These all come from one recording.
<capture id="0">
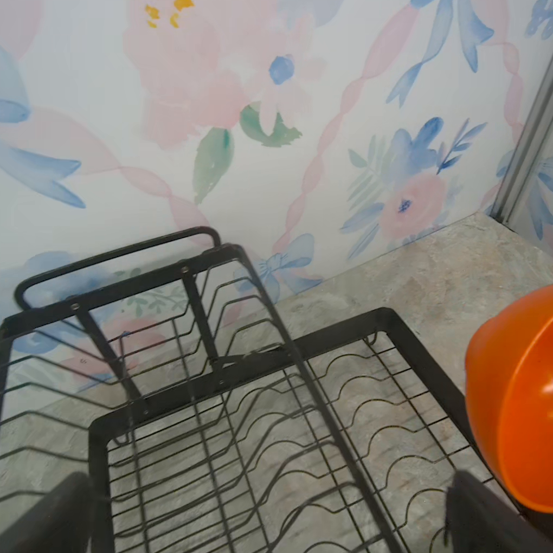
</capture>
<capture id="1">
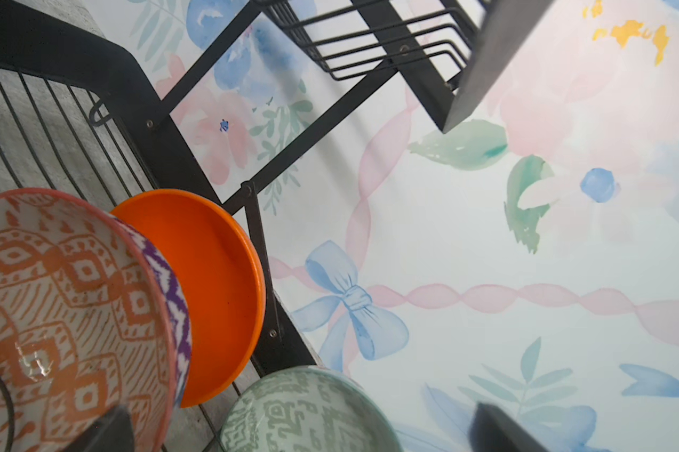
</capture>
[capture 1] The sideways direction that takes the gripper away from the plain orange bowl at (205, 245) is right.
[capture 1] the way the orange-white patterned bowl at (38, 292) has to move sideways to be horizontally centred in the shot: right.
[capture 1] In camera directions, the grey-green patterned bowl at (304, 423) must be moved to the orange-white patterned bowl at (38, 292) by 129 mm left, 107 mm up and 90 mm back.
